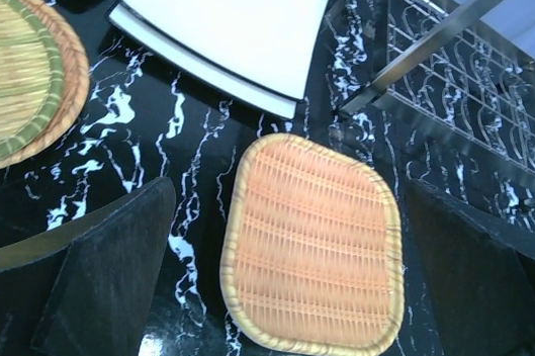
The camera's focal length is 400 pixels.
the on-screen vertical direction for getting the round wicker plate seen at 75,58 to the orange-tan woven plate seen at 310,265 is down
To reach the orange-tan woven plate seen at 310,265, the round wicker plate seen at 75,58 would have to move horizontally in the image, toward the right.
